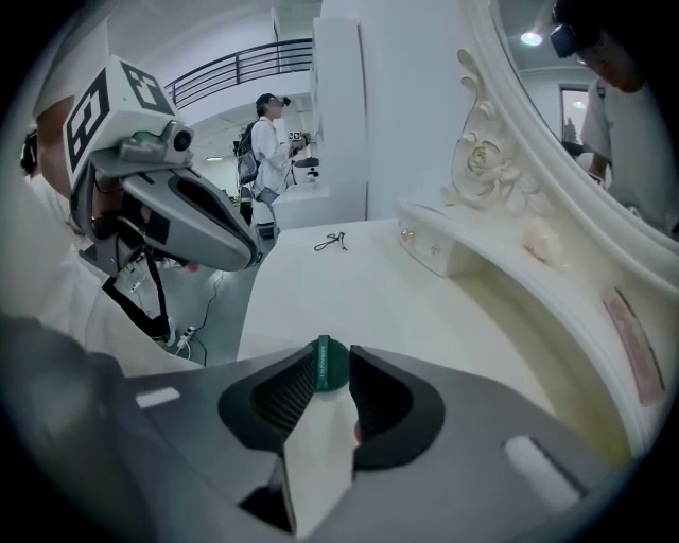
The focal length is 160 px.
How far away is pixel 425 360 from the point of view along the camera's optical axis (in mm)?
137

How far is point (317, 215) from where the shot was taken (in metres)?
1.01

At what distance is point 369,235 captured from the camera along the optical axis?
1.258ft

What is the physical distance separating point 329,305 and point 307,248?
176 mm

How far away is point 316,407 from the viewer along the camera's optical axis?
0.11 meters

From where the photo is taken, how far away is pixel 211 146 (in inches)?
107.65

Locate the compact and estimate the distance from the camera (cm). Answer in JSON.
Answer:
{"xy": [330, 372], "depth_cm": 12.8}

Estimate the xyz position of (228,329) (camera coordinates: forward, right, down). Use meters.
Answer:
(1.038, -0.813, 0.464)

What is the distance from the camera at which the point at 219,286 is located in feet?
4.75

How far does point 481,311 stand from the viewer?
171mm

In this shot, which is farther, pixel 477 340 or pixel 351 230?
pixel 351 230

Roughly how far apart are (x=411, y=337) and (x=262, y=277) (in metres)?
0.25

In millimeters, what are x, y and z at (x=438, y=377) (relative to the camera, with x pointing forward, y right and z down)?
(60, 49, 52)

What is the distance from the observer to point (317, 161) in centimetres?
201.8

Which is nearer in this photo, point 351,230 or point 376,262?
point 376,262

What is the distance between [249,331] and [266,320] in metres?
0.03

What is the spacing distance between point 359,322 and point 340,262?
136mm

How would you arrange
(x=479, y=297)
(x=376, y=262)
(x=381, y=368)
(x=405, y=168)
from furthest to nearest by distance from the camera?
(x=405, y=168), (x=376, y=262), (x=479, y=297), (x=381, y=368)
